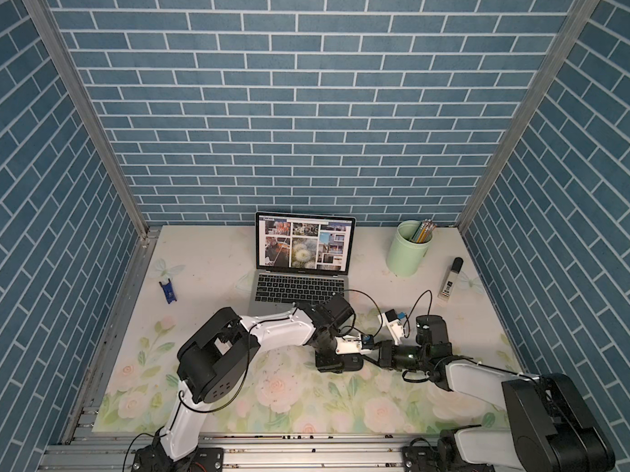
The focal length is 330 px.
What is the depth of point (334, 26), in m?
0.772
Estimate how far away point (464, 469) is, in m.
0.695
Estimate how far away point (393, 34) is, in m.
0.785
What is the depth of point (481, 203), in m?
1.152
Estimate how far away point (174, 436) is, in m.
0.603
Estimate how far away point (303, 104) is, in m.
0.913
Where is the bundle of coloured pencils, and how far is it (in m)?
(423, 233), 1.006 m
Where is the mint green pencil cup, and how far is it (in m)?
(404, 260), 1.072 m
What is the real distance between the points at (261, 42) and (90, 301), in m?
0.818
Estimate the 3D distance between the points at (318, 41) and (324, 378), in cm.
83.9
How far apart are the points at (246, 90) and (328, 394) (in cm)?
82.5
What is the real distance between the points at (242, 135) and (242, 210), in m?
0.297
